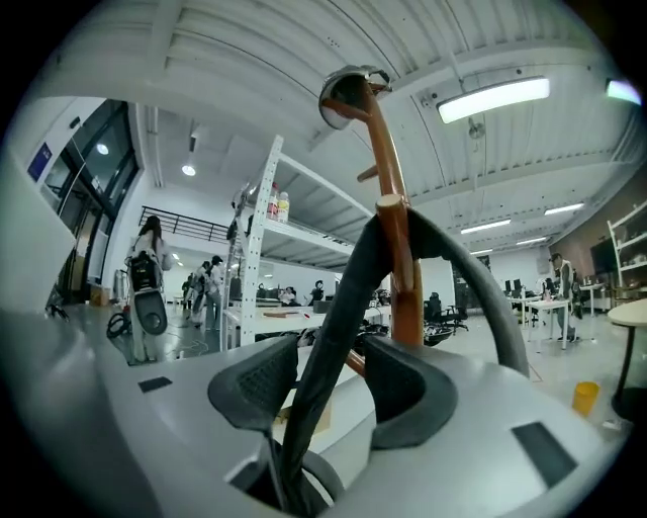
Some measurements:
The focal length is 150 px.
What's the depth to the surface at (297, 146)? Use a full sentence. The surface at (297, 146) is at a depth of 1.490m.
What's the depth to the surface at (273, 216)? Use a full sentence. The surface at (273, 216) is at a depth of 0.648m.
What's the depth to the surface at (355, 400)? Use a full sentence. The surface at (355, 400) is at a depth of 0.831m.
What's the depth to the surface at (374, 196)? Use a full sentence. The surface at (374, 196) is at a depth of 2.629m.
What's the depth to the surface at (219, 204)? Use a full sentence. The surface at (219, 204) is at a depth of 4.487m.
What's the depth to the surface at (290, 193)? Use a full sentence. The surface at (290, 193) is at a depth of 1.044m.
